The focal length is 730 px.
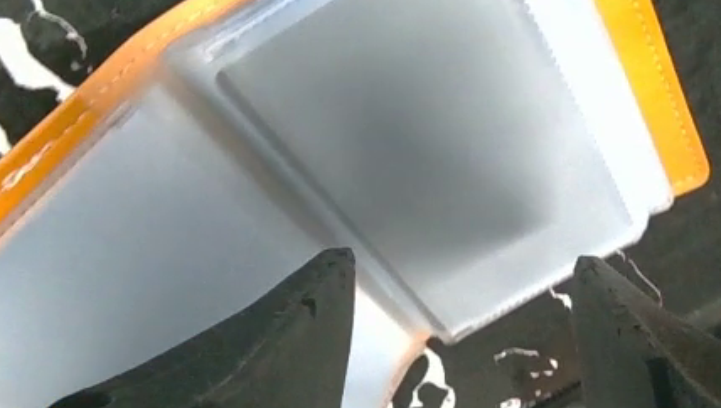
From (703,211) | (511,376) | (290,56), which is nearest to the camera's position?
(290,56)

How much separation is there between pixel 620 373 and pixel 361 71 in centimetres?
6.8

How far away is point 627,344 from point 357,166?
0.066 m

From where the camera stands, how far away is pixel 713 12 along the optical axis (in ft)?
0.499

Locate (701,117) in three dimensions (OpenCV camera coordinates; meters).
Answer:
(0.084, -0.021, 0.169)

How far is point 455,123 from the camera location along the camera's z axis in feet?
0.464

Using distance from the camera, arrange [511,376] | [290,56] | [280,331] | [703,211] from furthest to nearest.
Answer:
[511,376] → [703,211] → [290,56] → [280,331]

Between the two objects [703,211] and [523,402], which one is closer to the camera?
[703,211]

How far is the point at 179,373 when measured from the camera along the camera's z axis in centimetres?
9.0

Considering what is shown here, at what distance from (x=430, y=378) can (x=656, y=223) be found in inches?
2.99

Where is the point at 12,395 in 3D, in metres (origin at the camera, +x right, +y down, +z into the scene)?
(-0.059, 0.033, 0.136)

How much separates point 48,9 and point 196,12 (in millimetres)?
24

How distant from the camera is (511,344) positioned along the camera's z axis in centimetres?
20.4

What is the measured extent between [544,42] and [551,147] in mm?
24

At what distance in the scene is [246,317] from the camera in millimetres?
111

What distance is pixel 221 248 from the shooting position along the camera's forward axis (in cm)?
14.6

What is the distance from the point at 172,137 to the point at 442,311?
0.240 ft

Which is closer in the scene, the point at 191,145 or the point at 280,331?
the point at 280,331

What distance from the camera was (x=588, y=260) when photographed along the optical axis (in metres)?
0.137

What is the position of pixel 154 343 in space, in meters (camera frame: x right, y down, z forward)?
(-0.038, 0.026, 0.146)

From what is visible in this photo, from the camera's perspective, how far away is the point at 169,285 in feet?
0.472

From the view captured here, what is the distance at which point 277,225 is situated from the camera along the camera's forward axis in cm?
15.0
